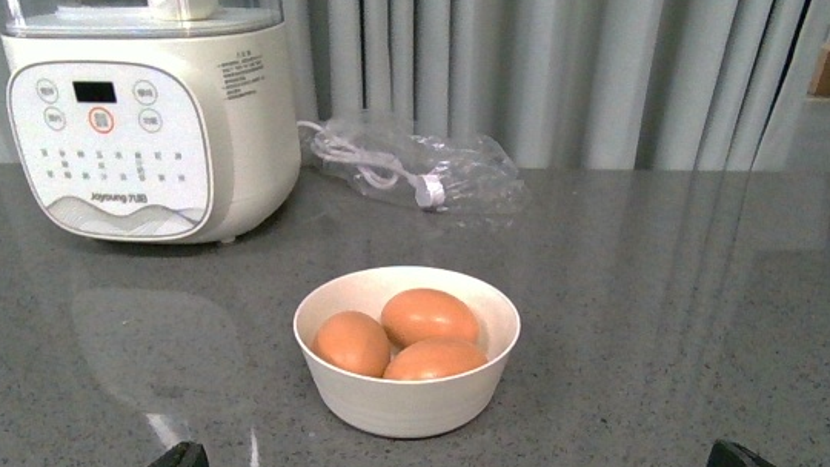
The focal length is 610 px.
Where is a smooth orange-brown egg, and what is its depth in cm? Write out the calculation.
Pixel: (432, 357)
Edge pixels: (389, 364), (480, 351)
Size in pixels = √((480 - 389)² + (364 - 351)²) = 92 px
Actual size ≈ 4.6 cm
Distance = focal length · actual size / size in pixels = 610 · 4.6 / 92 = 30.5 cm
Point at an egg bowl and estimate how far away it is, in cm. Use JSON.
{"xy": [388, 407], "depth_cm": 28.4}
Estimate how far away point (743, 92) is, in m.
0.655
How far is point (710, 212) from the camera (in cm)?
58.4
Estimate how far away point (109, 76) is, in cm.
41.2
